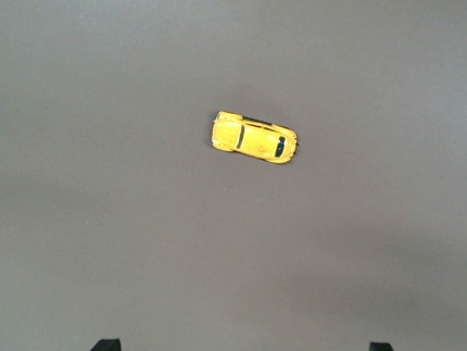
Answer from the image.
- the car aperture needed: 1.7 inches.
- length of the car: 4.3 inches.
